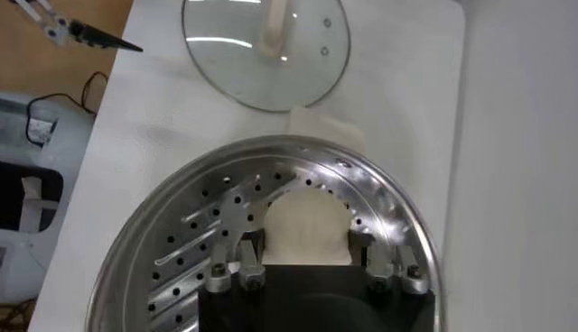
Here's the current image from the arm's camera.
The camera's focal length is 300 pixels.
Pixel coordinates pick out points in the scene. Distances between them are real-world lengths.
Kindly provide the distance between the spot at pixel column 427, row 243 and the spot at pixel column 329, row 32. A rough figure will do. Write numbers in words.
thirty-nine centimetres
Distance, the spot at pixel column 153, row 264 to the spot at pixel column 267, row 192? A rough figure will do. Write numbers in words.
thirteen centimetres
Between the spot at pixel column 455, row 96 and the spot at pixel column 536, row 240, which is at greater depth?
the spot at pixel column 455, row 96
